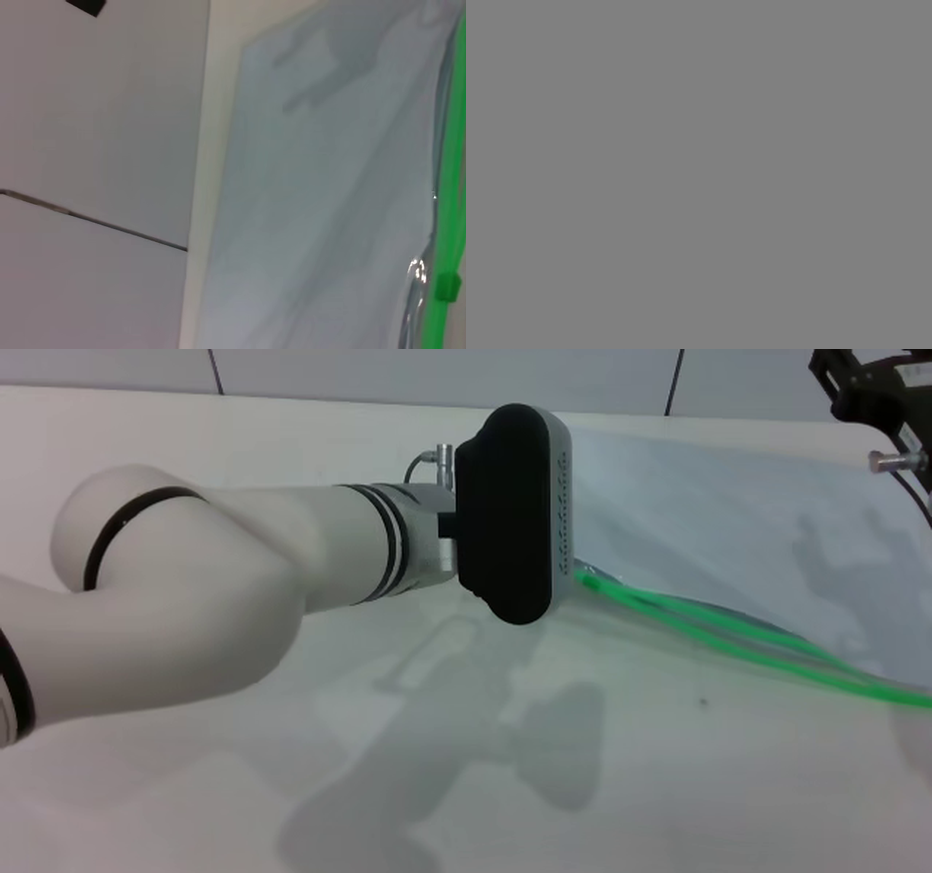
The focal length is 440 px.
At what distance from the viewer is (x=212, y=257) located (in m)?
0.38

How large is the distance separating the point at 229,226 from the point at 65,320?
145 millimetres

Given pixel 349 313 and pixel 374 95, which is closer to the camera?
pixel 349 313

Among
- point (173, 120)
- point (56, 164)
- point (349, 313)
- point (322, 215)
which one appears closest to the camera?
point (349, 313)

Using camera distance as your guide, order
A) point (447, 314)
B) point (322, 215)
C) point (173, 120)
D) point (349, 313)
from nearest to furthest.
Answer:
1. point (447, 314)
2. point (349, 313)
3. point (322, 215)
4. point (173, 120)

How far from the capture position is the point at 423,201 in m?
0.25

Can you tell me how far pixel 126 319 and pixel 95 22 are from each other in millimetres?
271

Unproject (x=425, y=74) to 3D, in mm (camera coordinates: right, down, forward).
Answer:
(124, -64, 281)

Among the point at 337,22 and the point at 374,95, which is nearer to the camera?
the point at 374,95

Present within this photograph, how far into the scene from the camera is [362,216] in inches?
11.02

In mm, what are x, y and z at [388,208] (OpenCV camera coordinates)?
(96, 19, 268)

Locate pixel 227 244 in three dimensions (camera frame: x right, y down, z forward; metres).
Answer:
(-0.001, 0.058, 0.372)

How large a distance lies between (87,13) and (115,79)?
6.7 centimetres

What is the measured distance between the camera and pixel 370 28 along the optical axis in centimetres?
33.2

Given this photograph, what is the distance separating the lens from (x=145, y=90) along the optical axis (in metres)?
0.44

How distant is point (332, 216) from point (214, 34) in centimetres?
31.1

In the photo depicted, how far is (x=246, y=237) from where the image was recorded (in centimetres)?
35.7

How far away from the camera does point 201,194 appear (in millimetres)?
430

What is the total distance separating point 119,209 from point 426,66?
10.13 inches

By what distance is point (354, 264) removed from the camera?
271 mm

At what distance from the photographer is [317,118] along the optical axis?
0.34 metres

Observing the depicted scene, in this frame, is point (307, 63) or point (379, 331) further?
point (307, 63)

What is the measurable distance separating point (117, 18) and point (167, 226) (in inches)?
8.37
